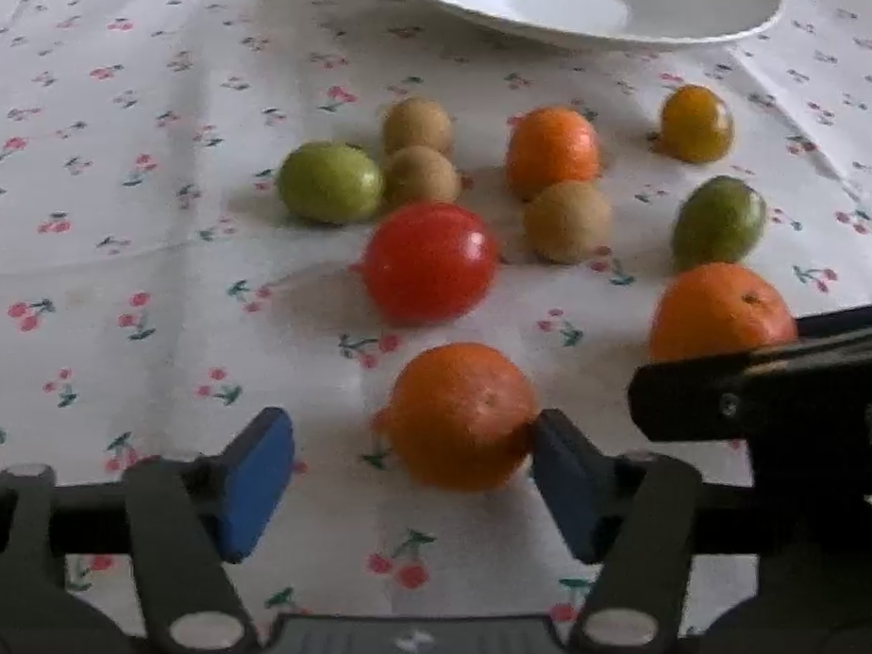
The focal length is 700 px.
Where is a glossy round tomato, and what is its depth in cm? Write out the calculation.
Pixel: (429, 260)
Edge pixels: (369, 292), (489, 232)
Size in pixels = sqrt((489 - 369)^2 + (292 - 232)^2) = 134 px
True size: about 3.7 cm
Depth = focal length * true size / size in pixels = 700 * 3.7 / 134 = 19.3 cm
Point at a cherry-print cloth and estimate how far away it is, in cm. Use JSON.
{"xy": [5, 231], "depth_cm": 23.6}
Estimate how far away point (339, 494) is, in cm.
16.7
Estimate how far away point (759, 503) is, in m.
0.086
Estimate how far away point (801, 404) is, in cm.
8.5
